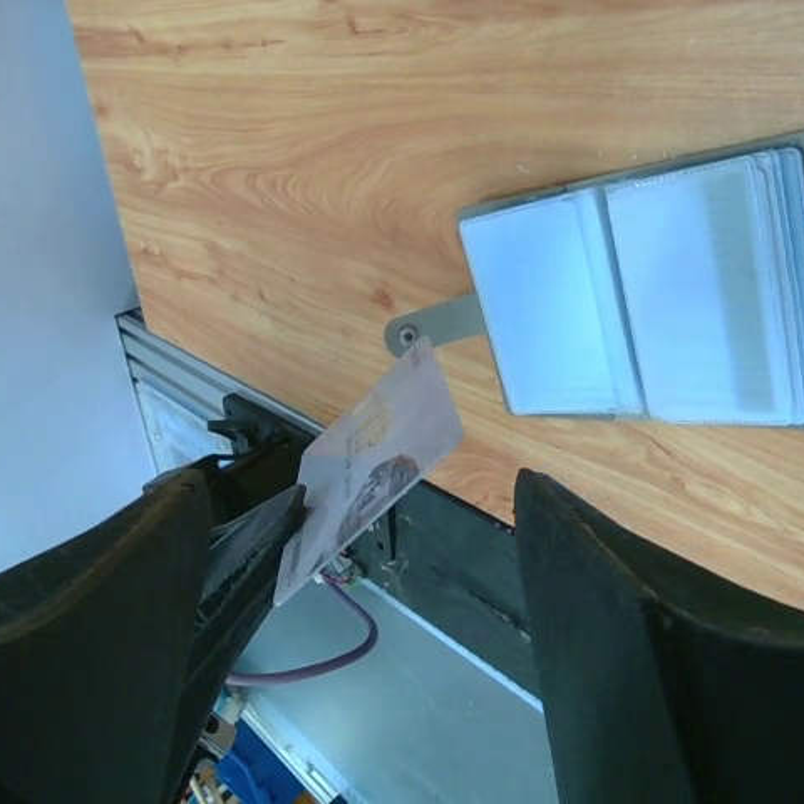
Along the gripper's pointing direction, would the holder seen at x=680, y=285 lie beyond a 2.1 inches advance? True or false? true
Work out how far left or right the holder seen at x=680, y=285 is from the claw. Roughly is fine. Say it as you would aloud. right by five inches
